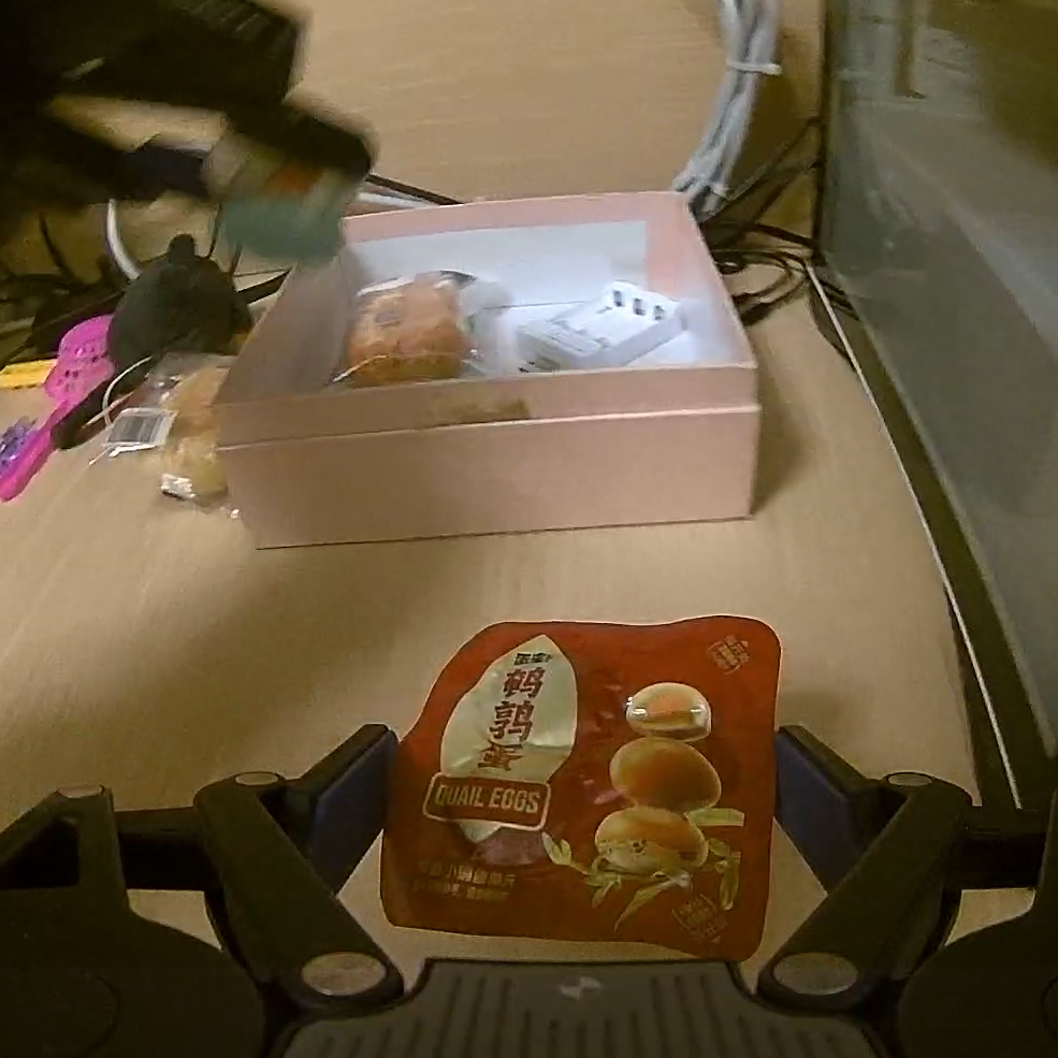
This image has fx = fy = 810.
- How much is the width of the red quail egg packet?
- About 6.2 cm
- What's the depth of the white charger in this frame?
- About 40.8 cm
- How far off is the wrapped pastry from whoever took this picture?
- About 36.6 cm
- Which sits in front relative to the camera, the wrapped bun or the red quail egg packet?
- The red quail egg packet
